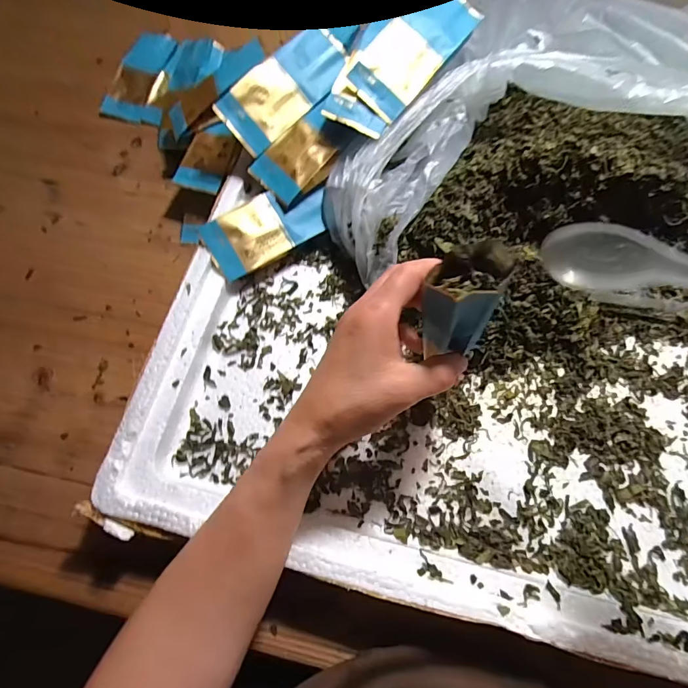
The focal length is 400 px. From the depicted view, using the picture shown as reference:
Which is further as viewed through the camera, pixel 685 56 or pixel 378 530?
pixel 685 56

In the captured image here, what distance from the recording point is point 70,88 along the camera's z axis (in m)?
0.533

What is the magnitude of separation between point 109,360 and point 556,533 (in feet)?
1.361

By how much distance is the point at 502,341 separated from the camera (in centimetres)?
34.2

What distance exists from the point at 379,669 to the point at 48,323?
422 millimetres

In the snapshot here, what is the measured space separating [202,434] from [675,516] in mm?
373

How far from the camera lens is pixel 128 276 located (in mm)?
422

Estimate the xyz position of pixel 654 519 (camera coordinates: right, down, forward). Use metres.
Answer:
(0.234, 0.132, 0.303)

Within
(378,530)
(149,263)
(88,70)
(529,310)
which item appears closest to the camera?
(378,530)

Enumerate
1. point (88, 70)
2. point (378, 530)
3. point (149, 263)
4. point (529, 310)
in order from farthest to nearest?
point (88, 70), point (149, 263), point (529, 310), point (378, 530)

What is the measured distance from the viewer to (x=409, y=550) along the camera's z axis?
285mm

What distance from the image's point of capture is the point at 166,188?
18.36 inches

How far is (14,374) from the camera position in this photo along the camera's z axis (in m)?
0.383

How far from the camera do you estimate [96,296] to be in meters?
0.416

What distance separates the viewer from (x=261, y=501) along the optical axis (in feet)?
0.781

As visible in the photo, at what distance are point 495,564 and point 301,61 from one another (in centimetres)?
45.3

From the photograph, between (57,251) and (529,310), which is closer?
(529,310)

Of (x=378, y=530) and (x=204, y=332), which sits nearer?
(x=378, y=530)

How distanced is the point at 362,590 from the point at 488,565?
9.5 centimetres

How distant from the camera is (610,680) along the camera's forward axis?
336 mm

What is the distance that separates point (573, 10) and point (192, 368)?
515 millimetres

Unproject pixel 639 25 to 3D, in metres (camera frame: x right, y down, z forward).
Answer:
(0.280, -0.301, 0.379)

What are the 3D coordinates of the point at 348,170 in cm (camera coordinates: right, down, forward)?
(0.4, -15.3, 35.3)
